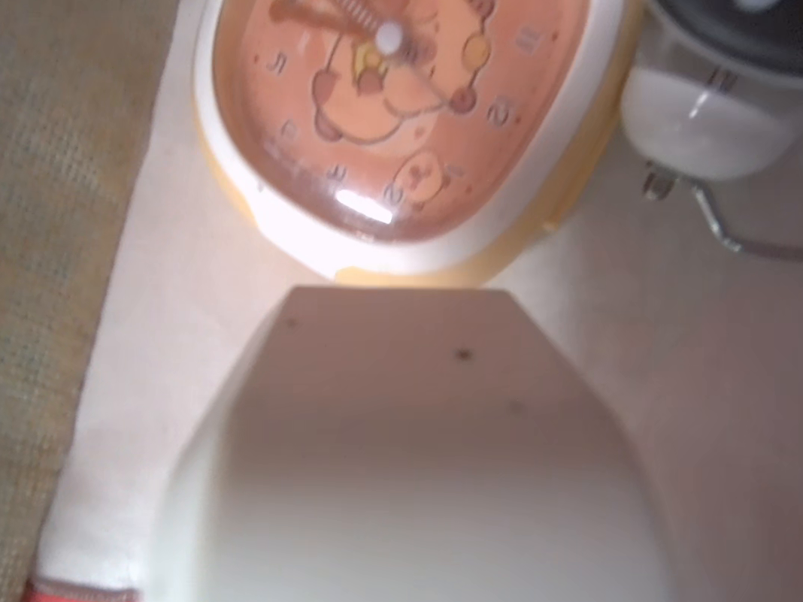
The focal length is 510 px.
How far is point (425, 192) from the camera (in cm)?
12.0
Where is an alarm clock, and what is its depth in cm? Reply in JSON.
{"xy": [413, 53], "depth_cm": 12.0}
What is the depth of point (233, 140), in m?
0.12
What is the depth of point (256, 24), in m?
0.13
